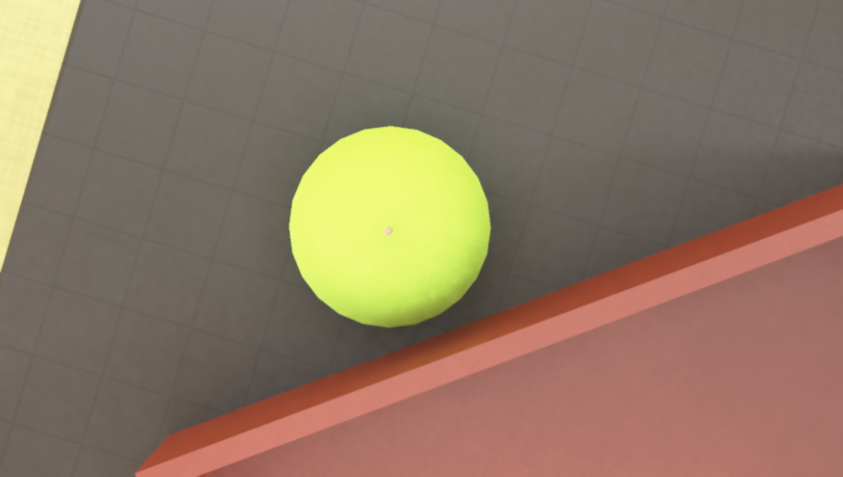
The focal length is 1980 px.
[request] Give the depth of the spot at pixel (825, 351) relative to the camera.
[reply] 63.5 centimetres
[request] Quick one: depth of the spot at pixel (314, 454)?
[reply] 63.6 centimetres
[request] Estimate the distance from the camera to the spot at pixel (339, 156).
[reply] 59.1 centimetres
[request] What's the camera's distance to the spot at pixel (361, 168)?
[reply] 58.4 centimetres
